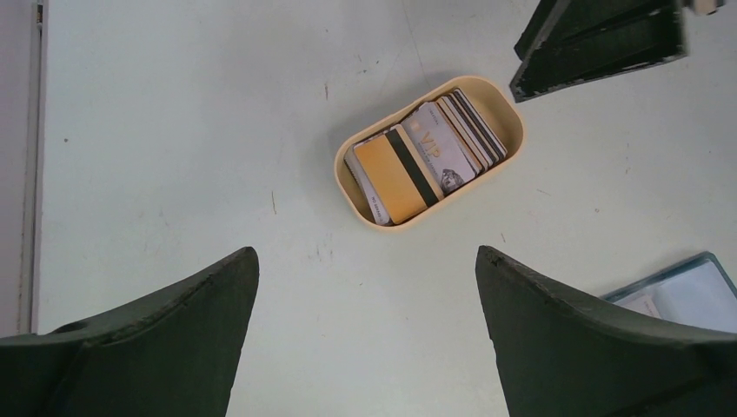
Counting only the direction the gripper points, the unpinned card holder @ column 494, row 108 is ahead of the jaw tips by 9.8 in.
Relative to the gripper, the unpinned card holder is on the right.
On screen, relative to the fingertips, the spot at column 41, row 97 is higher.
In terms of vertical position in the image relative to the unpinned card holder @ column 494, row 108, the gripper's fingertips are further down.
